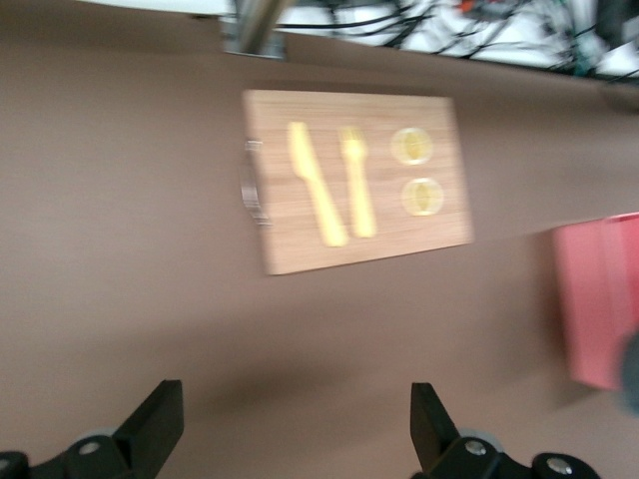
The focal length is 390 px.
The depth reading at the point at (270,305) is 51 centimetres.
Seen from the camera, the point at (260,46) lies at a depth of 50 centimetres.
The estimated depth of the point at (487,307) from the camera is 66 centimetres.
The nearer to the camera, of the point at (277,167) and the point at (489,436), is the point at (277,167).
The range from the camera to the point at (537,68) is 76 centimetres.
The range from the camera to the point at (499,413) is 66 centimetres.
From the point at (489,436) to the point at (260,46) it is 70 centimetres.
